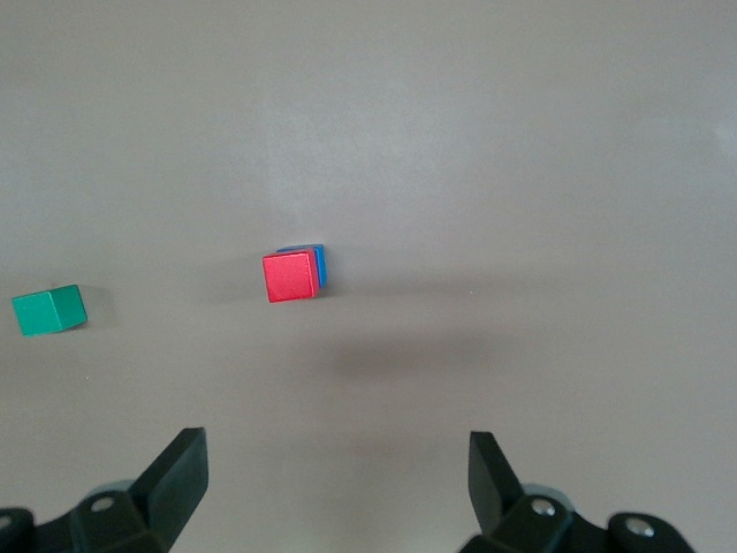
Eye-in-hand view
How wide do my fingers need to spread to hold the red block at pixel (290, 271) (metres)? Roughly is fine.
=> 0.05 metres, roughly.
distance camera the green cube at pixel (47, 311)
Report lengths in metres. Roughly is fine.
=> Approximately 0.53 metres.
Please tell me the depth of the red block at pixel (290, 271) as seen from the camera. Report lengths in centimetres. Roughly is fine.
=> 46 centimetres.
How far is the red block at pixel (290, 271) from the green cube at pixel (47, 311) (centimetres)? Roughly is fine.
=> ~32 centimetres
